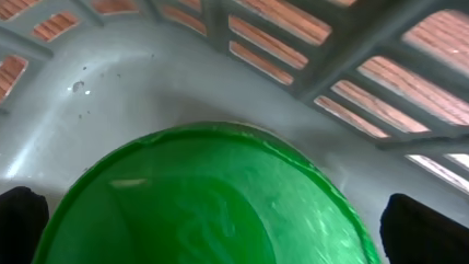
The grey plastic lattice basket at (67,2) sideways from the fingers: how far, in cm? left 5.3 cm
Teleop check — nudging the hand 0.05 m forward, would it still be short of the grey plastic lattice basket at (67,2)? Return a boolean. true
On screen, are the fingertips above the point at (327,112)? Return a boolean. false
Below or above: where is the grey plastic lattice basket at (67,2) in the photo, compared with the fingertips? above
